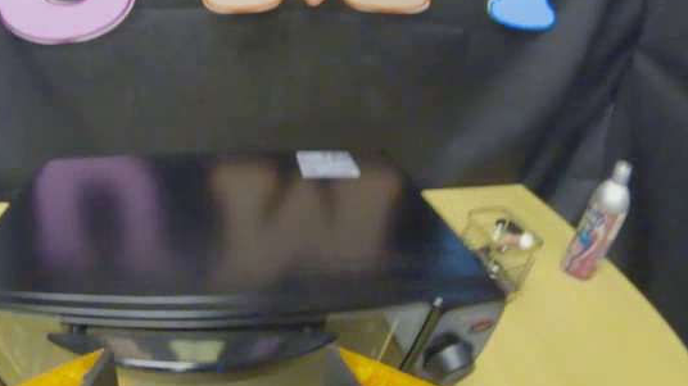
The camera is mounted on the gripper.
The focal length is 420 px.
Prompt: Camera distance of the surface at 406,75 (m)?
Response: The surface at 406,75 sits about 0.657 m away.

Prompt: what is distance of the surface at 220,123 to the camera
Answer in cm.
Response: I'd estimate 62.1 cm.

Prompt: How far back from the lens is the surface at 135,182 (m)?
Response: Somewhere near 0.290 m.

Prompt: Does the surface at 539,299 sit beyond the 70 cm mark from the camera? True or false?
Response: false

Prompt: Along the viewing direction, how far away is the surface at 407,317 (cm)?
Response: It's roughly 21.0 cm from the lens.

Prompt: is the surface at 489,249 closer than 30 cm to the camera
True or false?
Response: false

